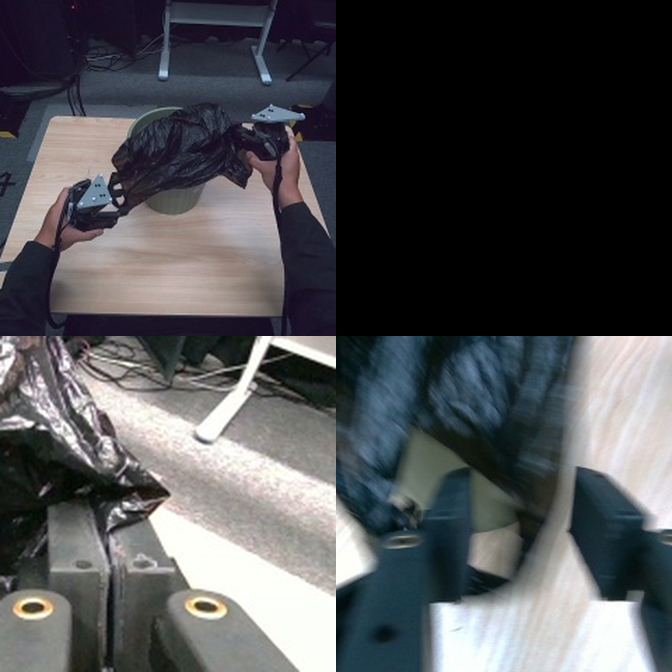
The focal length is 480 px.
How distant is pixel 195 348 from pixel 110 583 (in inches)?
80.71

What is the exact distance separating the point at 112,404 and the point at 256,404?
0.607m

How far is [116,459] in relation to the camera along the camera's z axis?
0.097 metres

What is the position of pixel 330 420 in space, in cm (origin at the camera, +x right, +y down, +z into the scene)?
(62.1, -33.5, 207.9)

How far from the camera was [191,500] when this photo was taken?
1.492m

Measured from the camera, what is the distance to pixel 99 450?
0.096 metres

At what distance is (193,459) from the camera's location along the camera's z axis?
1642mm

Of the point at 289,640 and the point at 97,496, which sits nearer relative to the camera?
the point at 97,496

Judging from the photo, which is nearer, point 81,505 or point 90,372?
point 81,505

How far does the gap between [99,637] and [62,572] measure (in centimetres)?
1.3

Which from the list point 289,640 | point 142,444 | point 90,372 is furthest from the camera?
point 90,372

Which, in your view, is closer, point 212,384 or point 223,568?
point 223,568

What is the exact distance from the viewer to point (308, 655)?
0.383 m

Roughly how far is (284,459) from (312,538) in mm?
361

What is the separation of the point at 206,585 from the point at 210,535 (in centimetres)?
5.7

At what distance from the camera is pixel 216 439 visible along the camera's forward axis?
5.783 ft

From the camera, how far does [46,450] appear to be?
90 mm

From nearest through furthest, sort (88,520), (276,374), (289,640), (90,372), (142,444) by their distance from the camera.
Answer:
(88,520)
(289,640)
(142,444)
(90,372)
(276,374)

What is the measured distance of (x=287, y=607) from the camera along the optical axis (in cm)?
41.0

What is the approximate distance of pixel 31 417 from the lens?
0.290 ft

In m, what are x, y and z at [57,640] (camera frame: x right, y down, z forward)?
(-0.014, 0.018, 0.061)

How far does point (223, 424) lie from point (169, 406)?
21.1cm

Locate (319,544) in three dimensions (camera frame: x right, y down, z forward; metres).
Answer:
(0.423, 0.117, 1.523)
